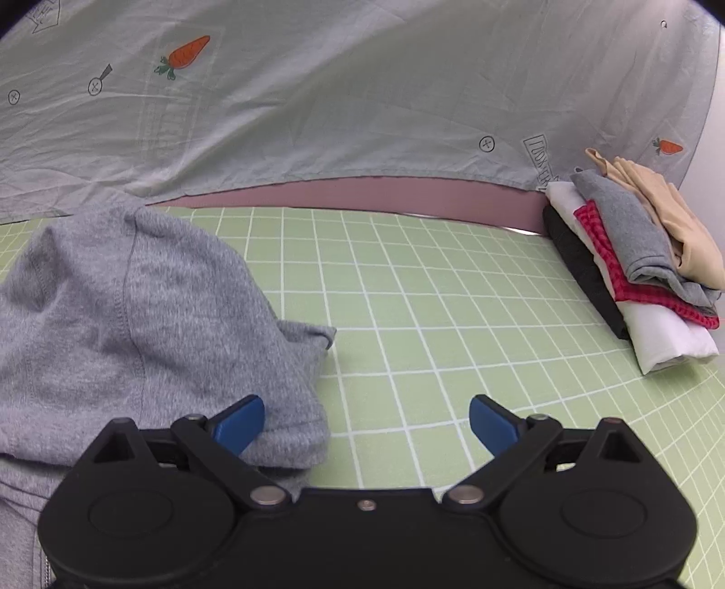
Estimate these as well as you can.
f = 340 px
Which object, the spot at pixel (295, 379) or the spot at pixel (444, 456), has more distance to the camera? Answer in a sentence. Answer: Of the spot at pixel (295, 379) and the spot at pixel (444, 456), the more distant from the viewpoint is the spot at pixel (444, 456).
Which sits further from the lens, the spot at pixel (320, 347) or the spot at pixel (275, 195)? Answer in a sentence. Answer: Of the spot at pixel (275, 195) and the spot at pixel (320, 347), the one with the larger depth is the spot at pixel (275, 195).
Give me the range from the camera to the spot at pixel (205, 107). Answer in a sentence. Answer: The z-distance from the camera to the spot at pixel (205, 107) is 31.4 cm.
